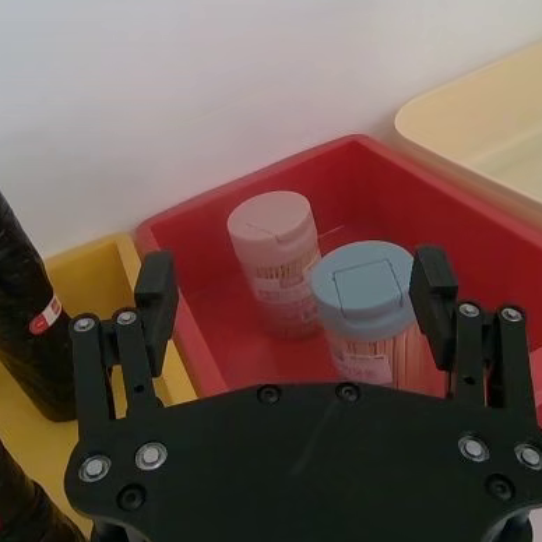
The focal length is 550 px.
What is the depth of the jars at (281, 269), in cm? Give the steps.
Actual span ≈ 8.8 cm
Edges: (263, 195), (297, 332)
Apparent span = sqrt((297 - 263)^2 + (332 - 195)^2) = 141 px
Depth = focal length * actual span / apparent span = 550 * 8.8 / 141 = 34.3 cm
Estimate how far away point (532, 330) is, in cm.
28.4
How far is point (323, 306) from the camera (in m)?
0.252
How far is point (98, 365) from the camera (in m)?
0.140
